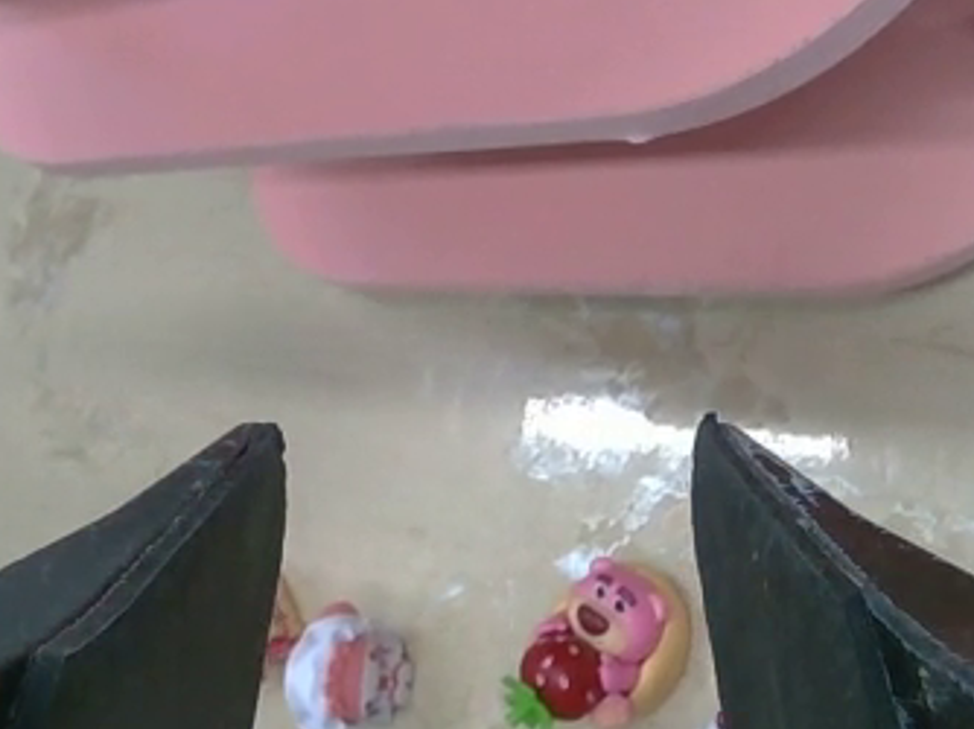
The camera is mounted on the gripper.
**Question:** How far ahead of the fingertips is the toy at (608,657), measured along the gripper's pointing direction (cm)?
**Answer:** 8.7 centimeters

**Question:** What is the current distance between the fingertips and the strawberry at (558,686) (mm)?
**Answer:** 278 millimeters

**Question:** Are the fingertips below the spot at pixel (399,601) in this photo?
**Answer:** no

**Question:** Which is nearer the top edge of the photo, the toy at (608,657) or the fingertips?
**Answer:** the fingertips

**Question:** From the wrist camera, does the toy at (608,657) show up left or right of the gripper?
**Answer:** right

